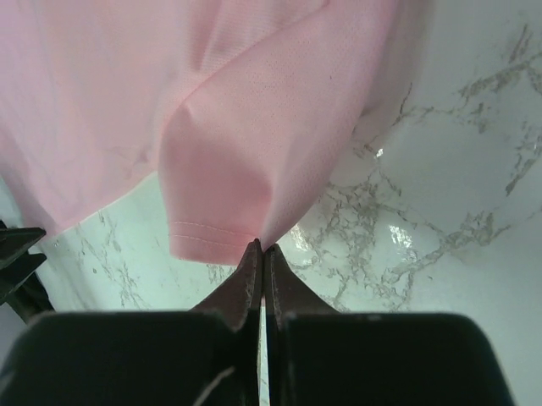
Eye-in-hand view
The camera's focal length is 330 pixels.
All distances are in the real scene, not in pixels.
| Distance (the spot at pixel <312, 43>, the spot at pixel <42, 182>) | 37.3 centimetres |
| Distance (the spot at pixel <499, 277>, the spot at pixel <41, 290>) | 66.8 centimetres |
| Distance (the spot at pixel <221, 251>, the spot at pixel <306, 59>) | 11.2 centimetres |
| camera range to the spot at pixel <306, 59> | 13.9 centimetres |
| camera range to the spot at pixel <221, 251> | 19.2 centimetres |
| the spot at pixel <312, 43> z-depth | 13.5 centimetres |
